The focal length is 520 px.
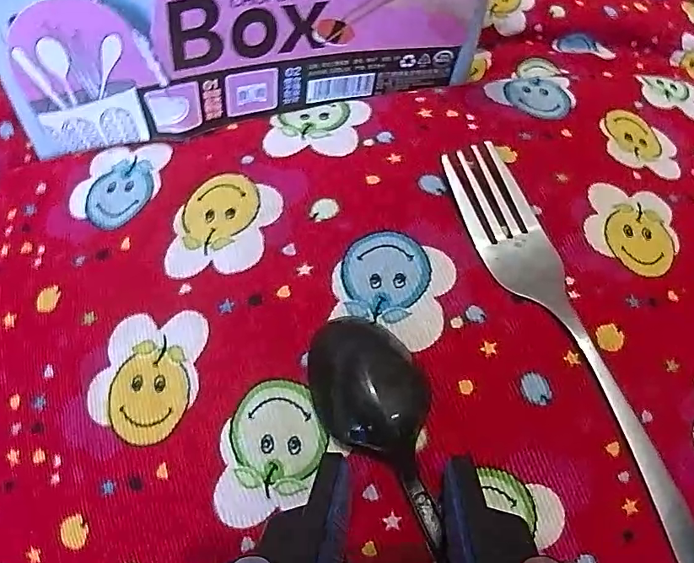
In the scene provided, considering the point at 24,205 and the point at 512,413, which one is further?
the point at 24,205

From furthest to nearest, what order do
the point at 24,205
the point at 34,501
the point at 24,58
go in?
1. the point at 24,205
2. the point at 24,58
3. the point at 34,501

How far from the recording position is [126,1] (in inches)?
5.30

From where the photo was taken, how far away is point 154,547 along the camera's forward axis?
11.3 centimetres

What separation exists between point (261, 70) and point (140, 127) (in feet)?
0.162

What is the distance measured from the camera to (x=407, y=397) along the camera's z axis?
0.402ft

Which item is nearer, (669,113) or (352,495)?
(352,495)

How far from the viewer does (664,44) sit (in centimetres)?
24.6

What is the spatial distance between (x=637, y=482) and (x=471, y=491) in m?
0.057

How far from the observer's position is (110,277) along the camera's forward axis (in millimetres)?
153

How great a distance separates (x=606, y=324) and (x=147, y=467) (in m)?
0.136

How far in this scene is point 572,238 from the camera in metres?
0.156

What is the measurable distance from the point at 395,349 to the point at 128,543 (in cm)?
8.7

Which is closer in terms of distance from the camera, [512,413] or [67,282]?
[512,413]

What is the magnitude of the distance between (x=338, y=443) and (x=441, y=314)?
0.150 ft

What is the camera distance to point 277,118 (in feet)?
0.613

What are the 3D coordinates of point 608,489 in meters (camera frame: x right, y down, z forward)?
(0.068, 0.054, 0.116)

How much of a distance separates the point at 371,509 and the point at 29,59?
0.578ft

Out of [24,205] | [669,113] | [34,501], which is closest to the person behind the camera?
[34,501]

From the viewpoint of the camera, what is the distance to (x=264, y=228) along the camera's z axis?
0.160m

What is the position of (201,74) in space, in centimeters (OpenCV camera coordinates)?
(-5.1, -7.1, 16.4)

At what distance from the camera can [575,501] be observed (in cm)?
11.5

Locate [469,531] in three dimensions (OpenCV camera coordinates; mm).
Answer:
(21, 45, 84)
